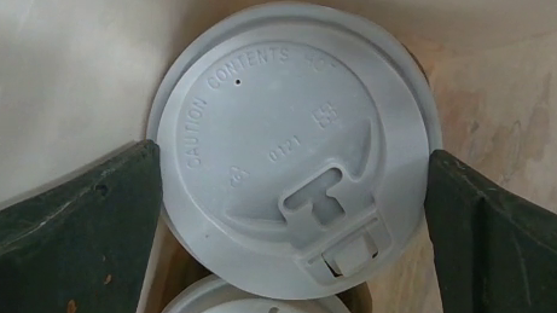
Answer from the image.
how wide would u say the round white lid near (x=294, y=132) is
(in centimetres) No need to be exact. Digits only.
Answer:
8
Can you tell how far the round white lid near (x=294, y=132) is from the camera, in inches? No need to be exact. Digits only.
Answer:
6
